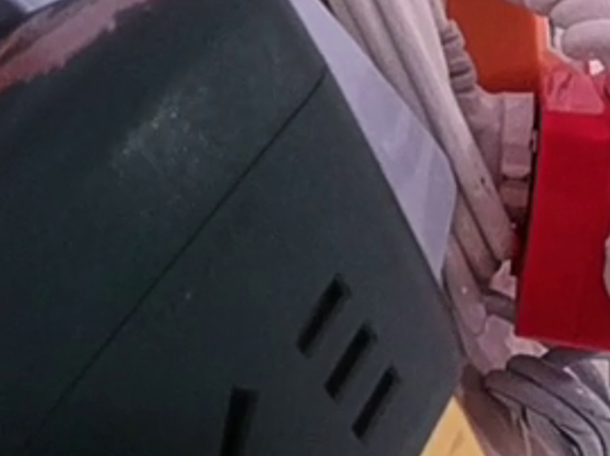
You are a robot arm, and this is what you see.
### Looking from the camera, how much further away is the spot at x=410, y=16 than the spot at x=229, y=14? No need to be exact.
around 0.11 metres

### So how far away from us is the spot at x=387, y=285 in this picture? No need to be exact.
around 0.08 metres

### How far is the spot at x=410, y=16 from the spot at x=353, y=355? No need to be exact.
around 0.12 metres

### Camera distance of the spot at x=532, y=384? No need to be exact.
around 0.23 metres

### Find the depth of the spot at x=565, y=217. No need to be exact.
around 0.18 metres

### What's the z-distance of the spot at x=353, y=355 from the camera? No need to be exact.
around 0.07 metres

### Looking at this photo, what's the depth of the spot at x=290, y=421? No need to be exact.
around 0.07 metres

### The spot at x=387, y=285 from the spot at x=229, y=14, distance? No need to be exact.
around 0.03 metres

